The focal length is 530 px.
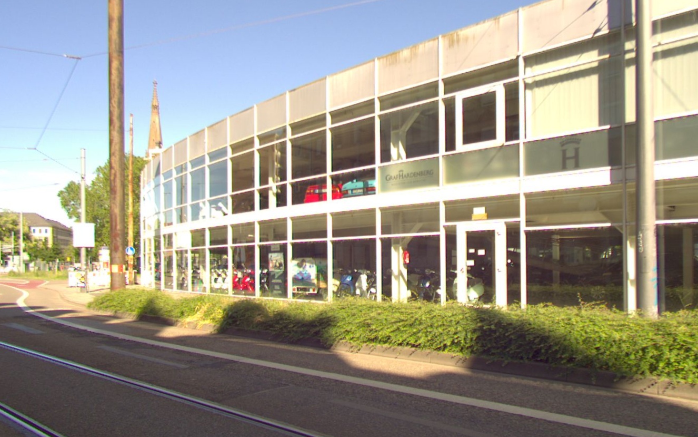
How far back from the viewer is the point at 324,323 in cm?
951

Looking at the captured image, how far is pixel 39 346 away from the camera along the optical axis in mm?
9086

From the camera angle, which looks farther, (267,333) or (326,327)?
(267,333)

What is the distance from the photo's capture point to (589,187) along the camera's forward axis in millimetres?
12063

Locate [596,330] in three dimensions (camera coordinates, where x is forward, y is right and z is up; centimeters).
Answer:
(651, 311, -137)

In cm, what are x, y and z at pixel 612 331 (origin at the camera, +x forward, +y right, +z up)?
(639, 325, -136)

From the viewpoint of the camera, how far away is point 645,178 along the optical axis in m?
10.0

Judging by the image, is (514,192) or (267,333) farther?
(514,192)

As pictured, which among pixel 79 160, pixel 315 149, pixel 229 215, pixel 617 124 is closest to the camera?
pixel 617 124

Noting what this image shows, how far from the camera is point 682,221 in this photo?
10.1 meters

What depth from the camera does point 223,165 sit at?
2628 cm

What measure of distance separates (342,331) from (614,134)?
6909 mm

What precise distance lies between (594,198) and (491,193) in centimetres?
240

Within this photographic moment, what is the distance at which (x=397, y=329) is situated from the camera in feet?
27.5

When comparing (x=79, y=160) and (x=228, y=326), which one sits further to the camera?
(x=79, y=160)

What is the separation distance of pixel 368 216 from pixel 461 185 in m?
4.32

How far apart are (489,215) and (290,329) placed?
22.9ft

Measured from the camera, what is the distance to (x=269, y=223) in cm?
2052

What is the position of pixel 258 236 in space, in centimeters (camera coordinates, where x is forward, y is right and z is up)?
(2333, -404, -80)

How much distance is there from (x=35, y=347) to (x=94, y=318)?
547 cm

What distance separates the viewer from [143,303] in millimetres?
14967

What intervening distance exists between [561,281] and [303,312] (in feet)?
62.7

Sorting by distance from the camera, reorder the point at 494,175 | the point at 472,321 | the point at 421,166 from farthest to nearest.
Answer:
the point at 421,166 → the point at 494,175 → the point at 472,321
